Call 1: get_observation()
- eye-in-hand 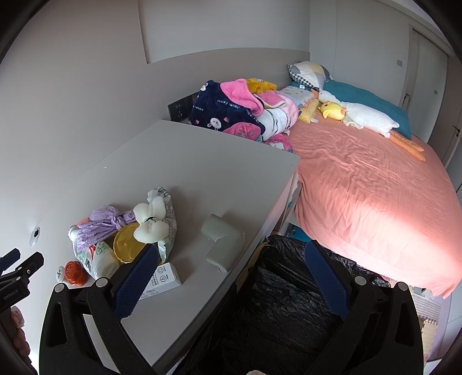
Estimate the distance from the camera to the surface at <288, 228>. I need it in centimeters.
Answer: ~107.7 centimeters
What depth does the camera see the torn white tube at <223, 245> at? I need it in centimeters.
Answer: ~21.7 centimeters
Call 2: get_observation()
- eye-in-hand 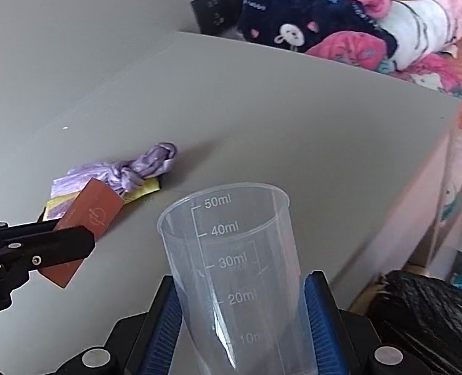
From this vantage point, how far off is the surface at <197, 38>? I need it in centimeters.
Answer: ~59.3 centimeters
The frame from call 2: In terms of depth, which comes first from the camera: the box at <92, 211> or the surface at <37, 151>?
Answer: the box at <92, 211>
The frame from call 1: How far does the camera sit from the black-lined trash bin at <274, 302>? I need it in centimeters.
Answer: ~40.5 centimeters
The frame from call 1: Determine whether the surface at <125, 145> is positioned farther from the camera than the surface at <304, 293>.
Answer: yes
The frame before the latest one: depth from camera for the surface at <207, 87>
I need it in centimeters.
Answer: ~56.9 centimeters
